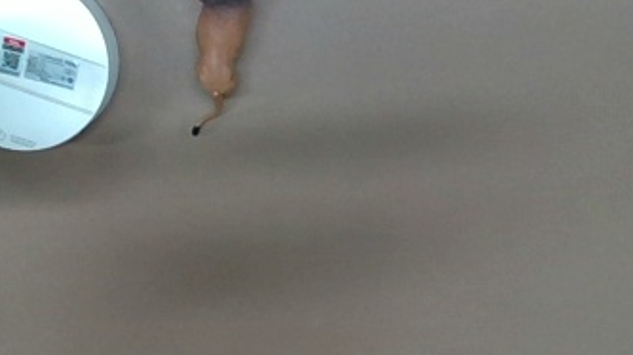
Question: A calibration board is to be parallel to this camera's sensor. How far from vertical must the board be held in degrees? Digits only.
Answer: 74

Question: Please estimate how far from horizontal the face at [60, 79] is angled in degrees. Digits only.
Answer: 2

